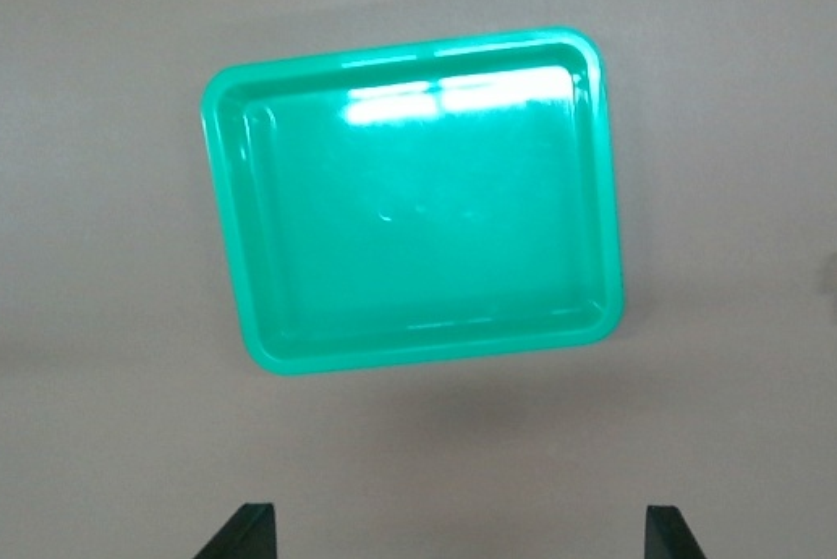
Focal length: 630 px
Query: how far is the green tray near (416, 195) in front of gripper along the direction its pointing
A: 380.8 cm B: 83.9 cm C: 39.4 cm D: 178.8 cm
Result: C
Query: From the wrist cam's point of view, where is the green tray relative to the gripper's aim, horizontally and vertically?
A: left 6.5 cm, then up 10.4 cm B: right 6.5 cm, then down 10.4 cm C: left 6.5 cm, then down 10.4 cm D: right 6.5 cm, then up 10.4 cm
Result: A
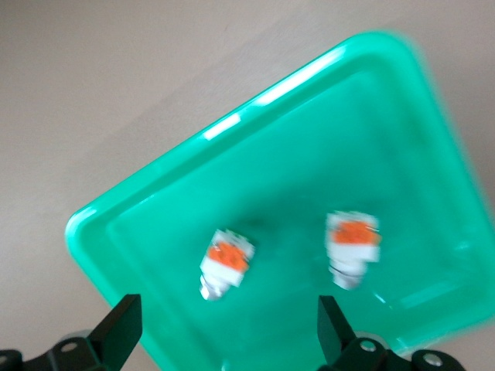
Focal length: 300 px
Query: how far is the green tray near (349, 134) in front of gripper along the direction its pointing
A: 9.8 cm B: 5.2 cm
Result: A
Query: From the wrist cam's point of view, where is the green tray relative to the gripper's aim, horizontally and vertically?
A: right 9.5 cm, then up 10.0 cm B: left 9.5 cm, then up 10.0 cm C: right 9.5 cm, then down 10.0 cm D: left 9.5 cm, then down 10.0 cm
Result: A
